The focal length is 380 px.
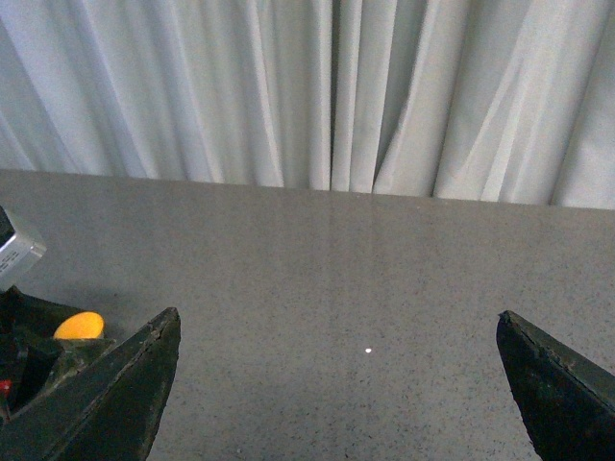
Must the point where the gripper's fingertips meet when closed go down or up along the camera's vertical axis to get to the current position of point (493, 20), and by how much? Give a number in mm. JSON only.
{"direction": "up", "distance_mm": 289}

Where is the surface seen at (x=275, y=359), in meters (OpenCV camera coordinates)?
(-0.032, 0.122, 0.375)

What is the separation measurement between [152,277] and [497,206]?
1.765 ft

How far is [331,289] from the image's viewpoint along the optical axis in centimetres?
46.1

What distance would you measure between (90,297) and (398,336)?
364 millimetres

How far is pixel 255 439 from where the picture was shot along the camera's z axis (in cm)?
30.9

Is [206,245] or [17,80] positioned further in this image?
[17,80]

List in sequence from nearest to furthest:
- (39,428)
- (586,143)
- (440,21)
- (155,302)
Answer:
(39,428)
(155,302)
(440,21)
(586,143)

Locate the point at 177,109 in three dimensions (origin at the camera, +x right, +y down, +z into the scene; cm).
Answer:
(-22.9, -22.0, 67.0)

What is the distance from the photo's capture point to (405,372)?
14.11 inches

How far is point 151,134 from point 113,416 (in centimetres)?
73.9

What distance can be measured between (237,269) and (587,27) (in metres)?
0.543

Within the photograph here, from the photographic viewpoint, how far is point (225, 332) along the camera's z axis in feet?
1.334

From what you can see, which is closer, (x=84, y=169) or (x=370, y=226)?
(x=370, y=226)

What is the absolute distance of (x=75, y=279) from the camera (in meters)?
0.492

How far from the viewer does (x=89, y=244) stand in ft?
1.837

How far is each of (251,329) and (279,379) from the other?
0.072 metres

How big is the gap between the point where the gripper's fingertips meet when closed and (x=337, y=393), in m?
0.270

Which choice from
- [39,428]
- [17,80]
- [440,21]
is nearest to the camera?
[39,428]

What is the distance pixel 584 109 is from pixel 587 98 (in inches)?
0.55

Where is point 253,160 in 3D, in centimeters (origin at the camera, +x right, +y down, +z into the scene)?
(-10.1, -13.7, 70.6)

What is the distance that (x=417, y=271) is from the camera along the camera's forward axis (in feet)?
1.601

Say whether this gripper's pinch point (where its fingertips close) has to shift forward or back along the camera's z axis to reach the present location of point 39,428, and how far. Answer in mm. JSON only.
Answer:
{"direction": "back", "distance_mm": 40}

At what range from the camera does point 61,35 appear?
26.03 inches

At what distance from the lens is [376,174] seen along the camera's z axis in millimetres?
659

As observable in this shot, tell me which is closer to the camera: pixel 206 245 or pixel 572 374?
pixel 572 374

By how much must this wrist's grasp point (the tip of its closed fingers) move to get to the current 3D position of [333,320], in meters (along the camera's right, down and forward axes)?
(0.021, 0.071, 0.319)
